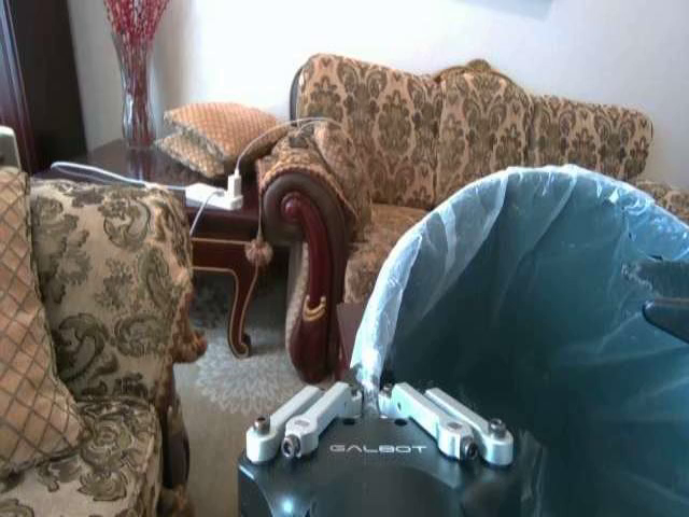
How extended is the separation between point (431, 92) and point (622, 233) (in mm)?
1744

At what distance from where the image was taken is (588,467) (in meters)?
0.24

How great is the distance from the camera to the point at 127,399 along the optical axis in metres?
0.66

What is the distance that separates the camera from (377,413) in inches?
6.45

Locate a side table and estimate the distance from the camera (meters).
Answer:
(214, 217), 1.276 meters

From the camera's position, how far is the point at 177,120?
152.6cm

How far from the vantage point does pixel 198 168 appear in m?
1.51

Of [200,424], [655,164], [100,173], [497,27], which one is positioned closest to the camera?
[200,424]

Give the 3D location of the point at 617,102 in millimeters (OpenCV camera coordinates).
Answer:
(1723, -757, 2238)

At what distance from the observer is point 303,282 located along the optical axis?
1347mm

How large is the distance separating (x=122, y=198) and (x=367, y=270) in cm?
78.7

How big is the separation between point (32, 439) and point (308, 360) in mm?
897

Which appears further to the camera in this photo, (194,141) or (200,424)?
(194,141)

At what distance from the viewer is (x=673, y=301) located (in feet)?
0.69

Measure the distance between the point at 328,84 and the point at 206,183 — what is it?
68.1cm

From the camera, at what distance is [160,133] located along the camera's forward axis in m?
1.84

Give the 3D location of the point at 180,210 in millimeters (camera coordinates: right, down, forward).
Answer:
(-412, -91, 851)

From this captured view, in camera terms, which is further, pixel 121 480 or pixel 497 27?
pixel 497 27
